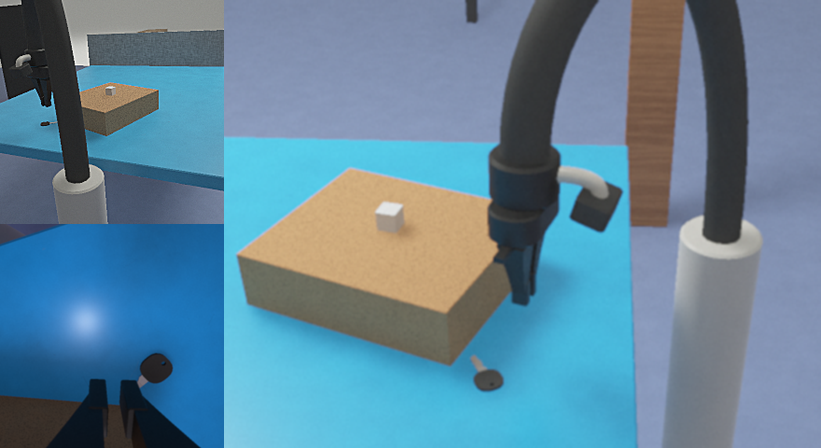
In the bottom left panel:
the key lateral offset from jaws ... right 0.04m
